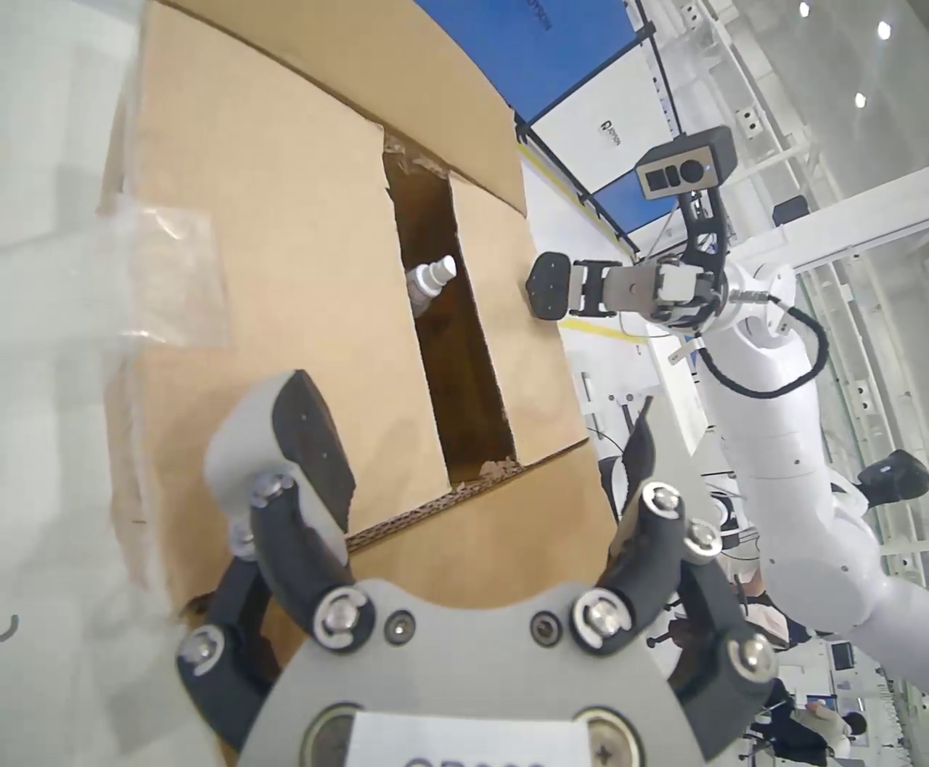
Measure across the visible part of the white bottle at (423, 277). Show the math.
Real size ≈ 2.6 cm
Edges: (413, 268), (439, 292)
Size in pixels = √((439 - 413)² + (292 - 268)²) = 35 px
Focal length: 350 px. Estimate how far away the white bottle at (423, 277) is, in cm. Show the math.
Depth = focal length × real size / size in pixels = 350 × 2.6 / 35 = 26.0 cm
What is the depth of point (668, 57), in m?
4.106
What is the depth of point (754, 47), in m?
4.112
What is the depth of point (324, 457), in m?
0.099
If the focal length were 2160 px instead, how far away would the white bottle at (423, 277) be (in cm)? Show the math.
Depth = focal length × real size / size in pixels = 2160 × 2.6 / 35 = 160.5 cm
